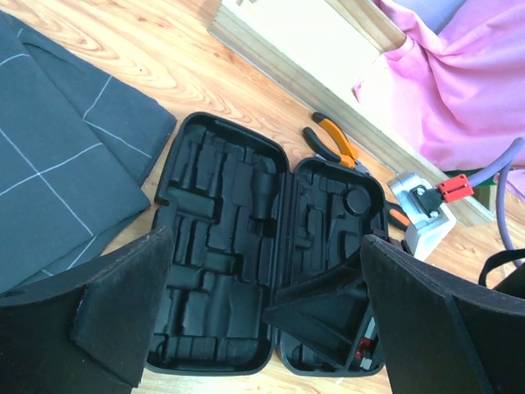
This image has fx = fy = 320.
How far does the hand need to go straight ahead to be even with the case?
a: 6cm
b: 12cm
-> b
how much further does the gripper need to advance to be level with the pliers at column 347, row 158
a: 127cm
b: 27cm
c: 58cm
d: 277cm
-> b
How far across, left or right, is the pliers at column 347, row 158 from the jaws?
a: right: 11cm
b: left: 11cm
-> a
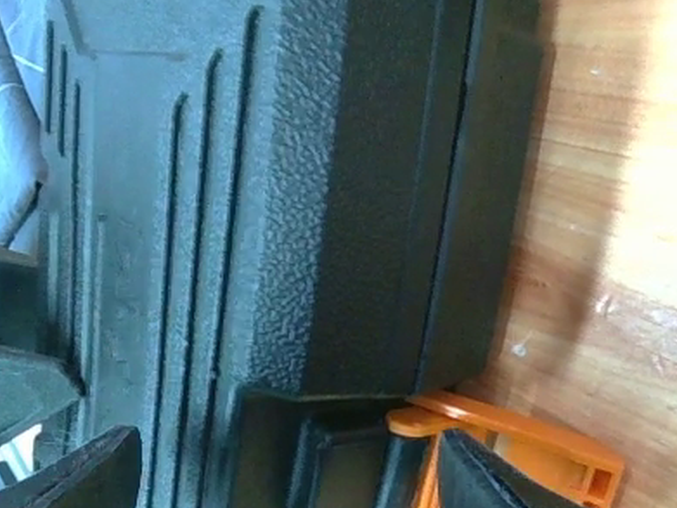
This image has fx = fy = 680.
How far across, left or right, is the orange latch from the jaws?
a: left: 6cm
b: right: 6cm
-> b
